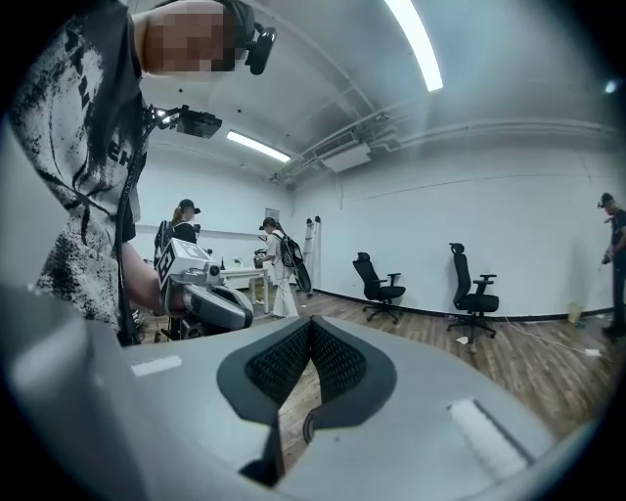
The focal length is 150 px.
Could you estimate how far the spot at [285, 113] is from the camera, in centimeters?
211.3 cm
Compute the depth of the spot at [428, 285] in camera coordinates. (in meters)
1.981 m
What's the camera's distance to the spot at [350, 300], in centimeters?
300.4 cm
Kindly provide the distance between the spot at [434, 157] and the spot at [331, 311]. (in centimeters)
332.0 cm
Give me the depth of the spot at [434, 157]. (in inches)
75.1 in
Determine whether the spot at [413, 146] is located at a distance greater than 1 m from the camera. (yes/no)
Yes
